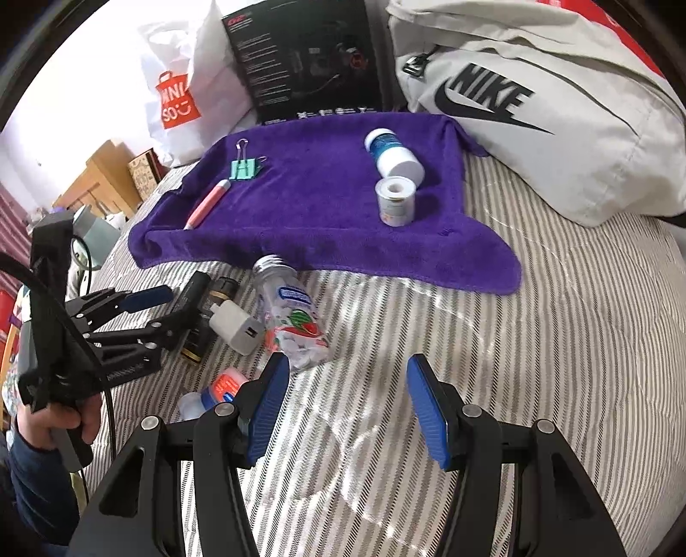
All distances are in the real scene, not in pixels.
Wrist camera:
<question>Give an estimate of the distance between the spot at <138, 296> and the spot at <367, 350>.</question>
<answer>8.4 in</answer>
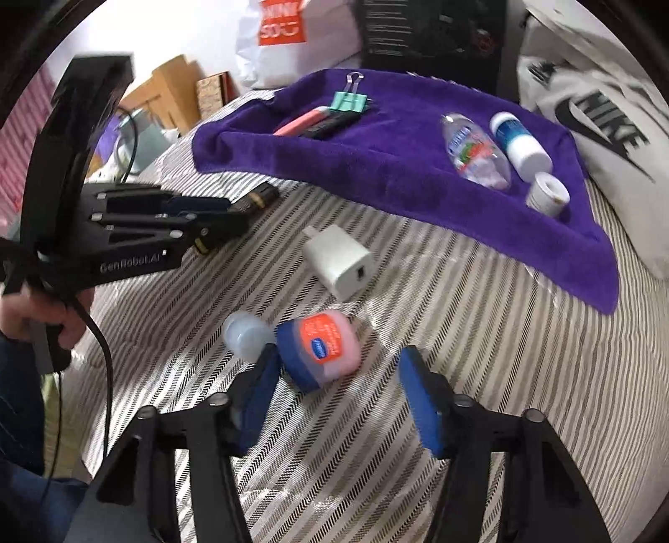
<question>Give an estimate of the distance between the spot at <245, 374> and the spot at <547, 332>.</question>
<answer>6.4 in</answer>
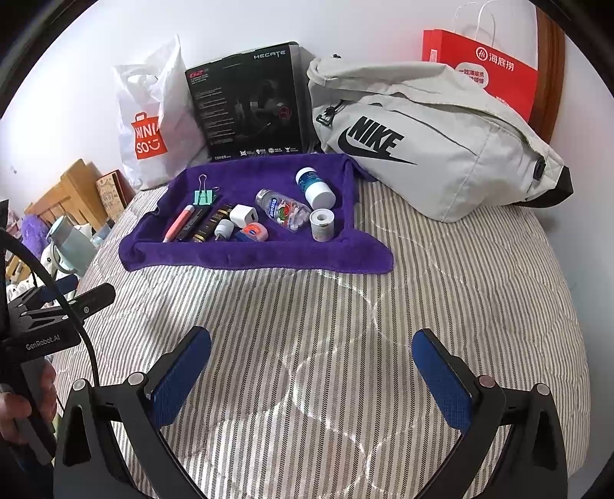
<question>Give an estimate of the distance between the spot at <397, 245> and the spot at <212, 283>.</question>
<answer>9.4 in</answer>
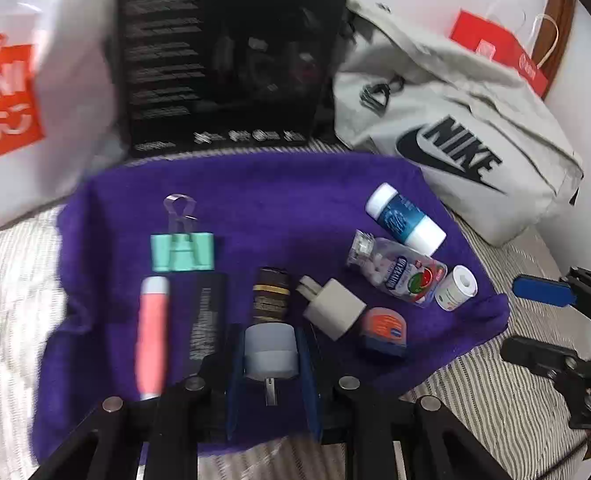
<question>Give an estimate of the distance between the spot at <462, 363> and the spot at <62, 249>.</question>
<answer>12.9 in</answer>
